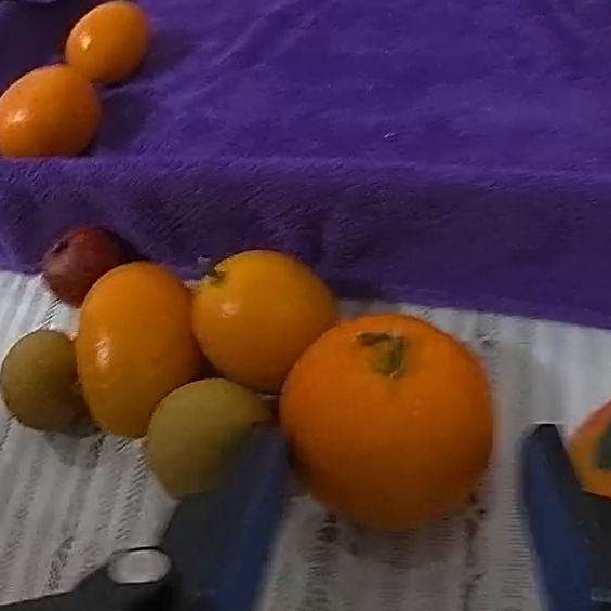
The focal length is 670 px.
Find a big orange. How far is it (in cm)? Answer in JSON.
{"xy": [385, 416], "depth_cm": 11.4}
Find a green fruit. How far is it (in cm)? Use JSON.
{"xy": [201, 435], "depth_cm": 12.7}
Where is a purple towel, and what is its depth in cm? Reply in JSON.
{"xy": [423, 141], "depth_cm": 19.7}
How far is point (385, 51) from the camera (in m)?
0.229
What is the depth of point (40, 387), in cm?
14.2
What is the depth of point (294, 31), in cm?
24.4
